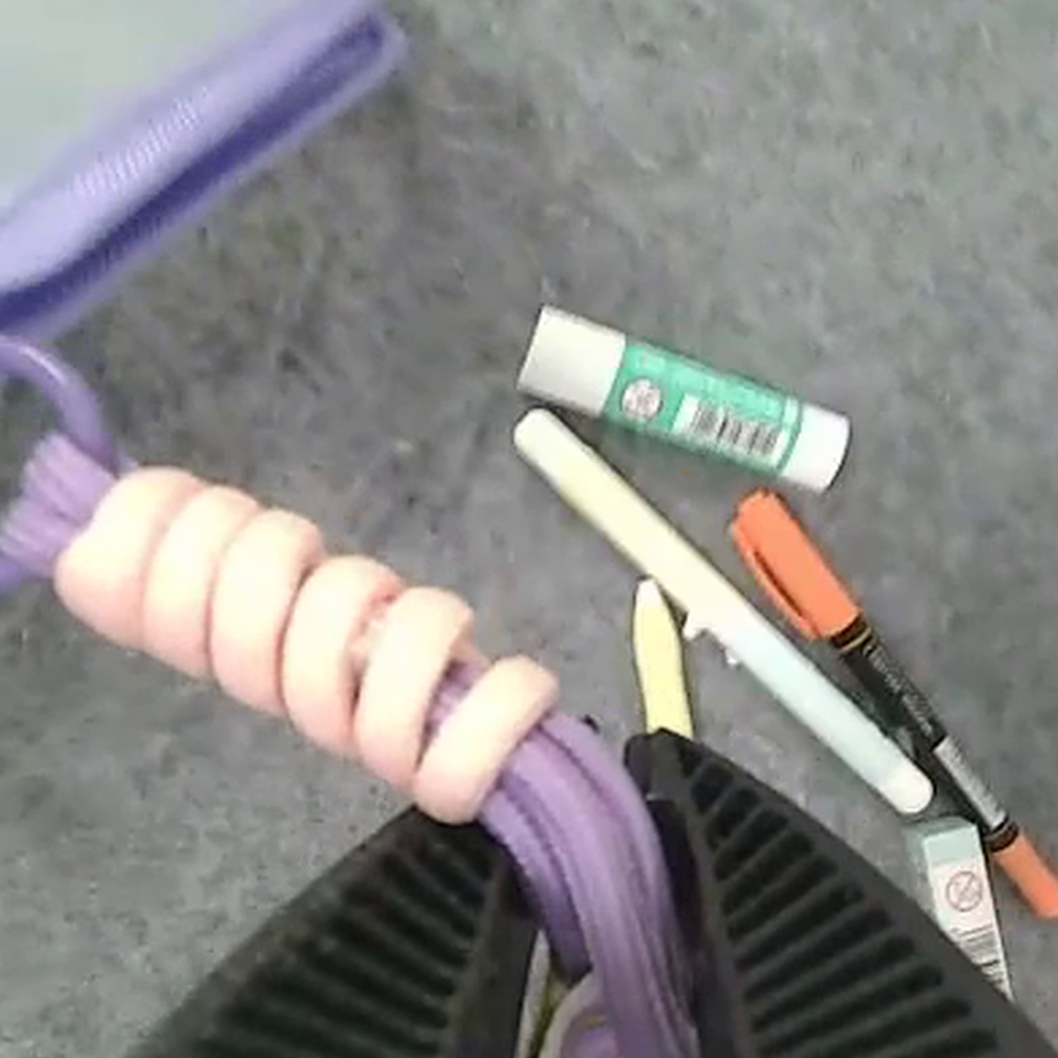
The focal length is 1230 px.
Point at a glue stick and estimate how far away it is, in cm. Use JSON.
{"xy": [683, 401], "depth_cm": 29.7}
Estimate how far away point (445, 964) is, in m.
0.098
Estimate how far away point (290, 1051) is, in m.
0.086
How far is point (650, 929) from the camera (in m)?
0.113
